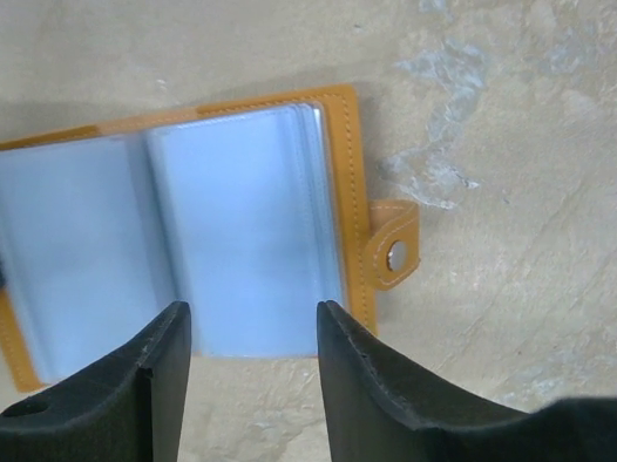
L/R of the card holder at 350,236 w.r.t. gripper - Right
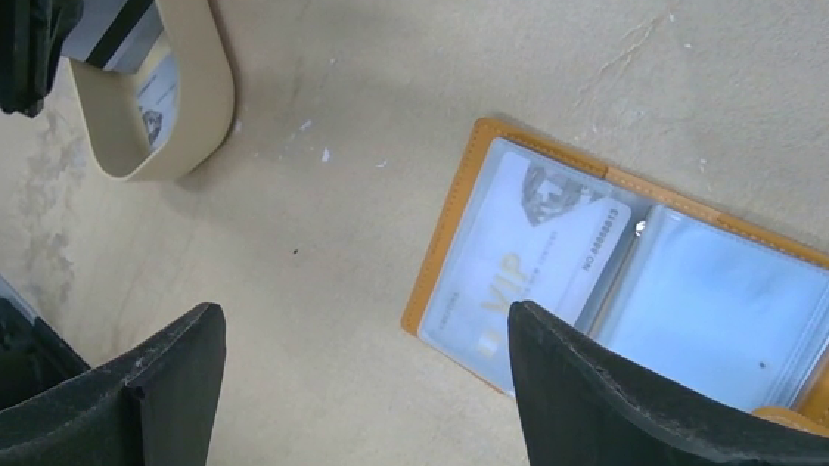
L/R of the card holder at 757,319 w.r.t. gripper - Right
